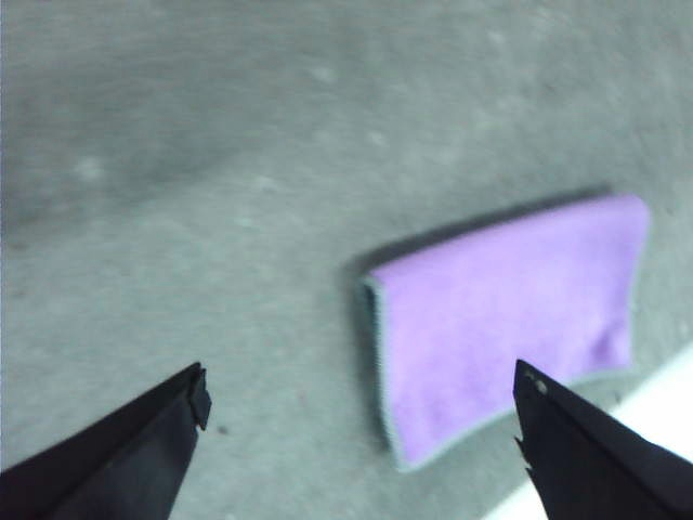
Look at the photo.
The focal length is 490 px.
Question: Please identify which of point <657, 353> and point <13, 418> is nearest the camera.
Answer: Point <13, 418> is closer to the camera.

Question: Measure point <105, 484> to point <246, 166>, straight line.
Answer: 0.191 m

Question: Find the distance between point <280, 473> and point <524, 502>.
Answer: That's roughly 0.198 m.

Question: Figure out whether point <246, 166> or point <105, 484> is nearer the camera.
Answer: Point <105, 484>.

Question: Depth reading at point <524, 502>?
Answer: Maybe 0.364 m.

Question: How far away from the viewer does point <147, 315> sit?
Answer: Around 0.235 m.

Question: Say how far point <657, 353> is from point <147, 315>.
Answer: Close to 0.414 m.

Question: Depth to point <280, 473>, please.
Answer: Around 0.273 m.

